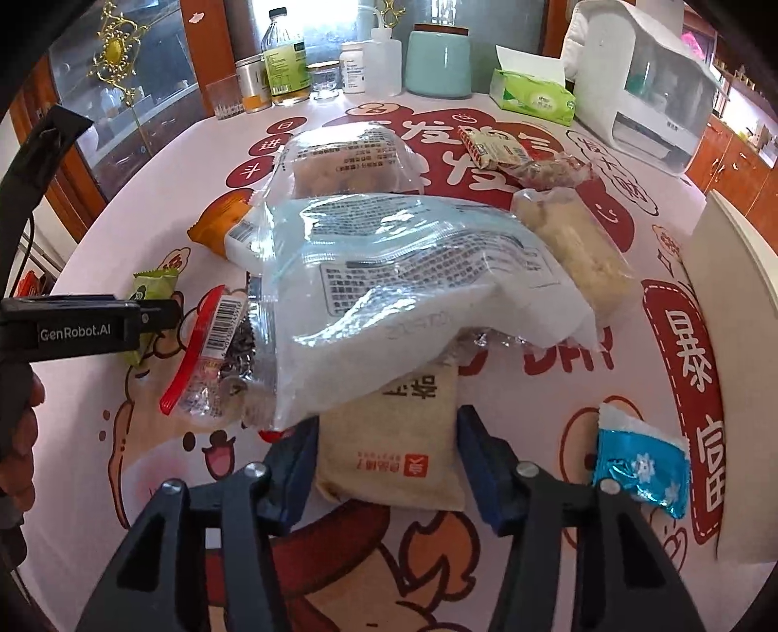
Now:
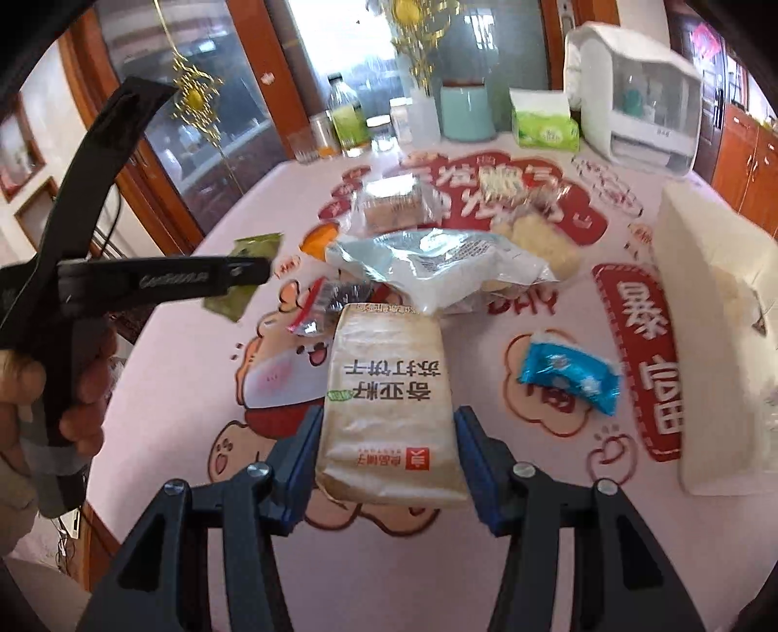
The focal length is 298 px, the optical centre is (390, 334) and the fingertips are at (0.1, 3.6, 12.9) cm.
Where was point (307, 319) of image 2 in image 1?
[195, 378]
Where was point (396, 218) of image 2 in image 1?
[346, 180]
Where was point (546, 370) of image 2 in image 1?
[630, 483]
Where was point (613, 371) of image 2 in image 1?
[685, 456]
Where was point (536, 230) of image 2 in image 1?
[582, 225]
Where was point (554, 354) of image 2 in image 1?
[638, 452]
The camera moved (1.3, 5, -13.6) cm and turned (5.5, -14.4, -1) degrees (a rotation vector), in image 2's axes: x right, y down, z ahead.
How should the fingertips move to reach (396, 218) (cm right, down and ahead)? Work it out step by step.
Same point in image 1: (346, 180)
Lens distortion: too large to triangulate
Depth ≈ 32.8 cm
Right of the camera ≈ 0.7 cm
Down from the camera ≈ -13.5 cm
From the fingertips = (right, down, depth) − fingertips = (0.7, -13.5, 32.8) − (0.1, 3.6, 12.9) = (0.6, -17.1, 19.9) cm
Between the fingers? no
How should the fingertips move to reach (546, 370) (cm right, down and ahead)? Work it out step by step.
Same point in image 1: (630, 483)
Lens distortion: too large to triangulate
Depth ≈ 18.7 cm
Right of the camera ≈ 10.9 cm
Down from the camera ≈ 2.5 cm
From the fingertips = (right, down, depth) − fingertips = (10.9, 2.5, 18.7) − (0.1, 3.6, 12.9) = (10.8, -1.1, 5.8) cm
Between the fingers? no
